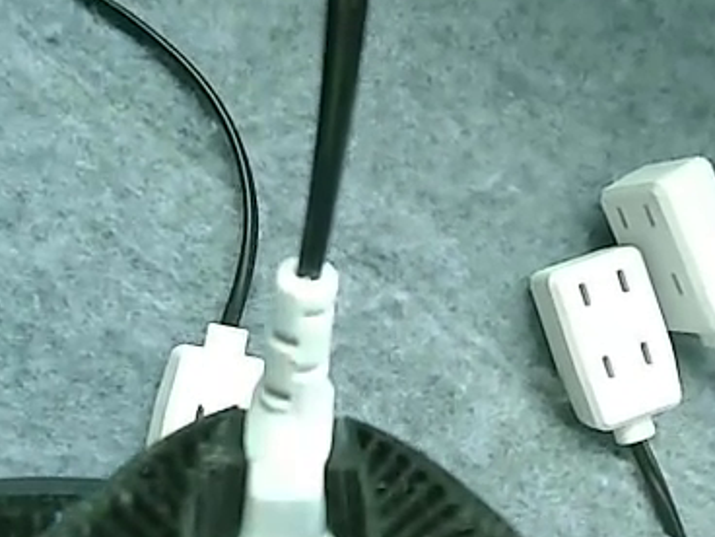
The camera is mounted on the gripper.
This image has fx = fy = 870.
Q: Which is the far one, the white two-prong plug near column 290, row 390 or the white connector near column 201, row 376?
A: the white connector
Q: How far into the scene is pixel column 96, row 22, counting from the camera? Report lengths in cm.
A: about 26.7 cm
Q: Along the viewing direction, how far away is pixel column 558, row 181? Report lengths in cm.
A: about 27.7 cm
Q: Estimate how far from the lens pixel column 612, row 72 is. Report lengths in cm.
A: about 28.3 cm
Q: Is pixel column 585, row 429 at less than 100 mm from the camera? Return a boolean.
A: false
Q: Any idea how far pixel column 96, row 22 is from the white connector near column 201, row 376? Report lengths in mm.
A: about 114 mm
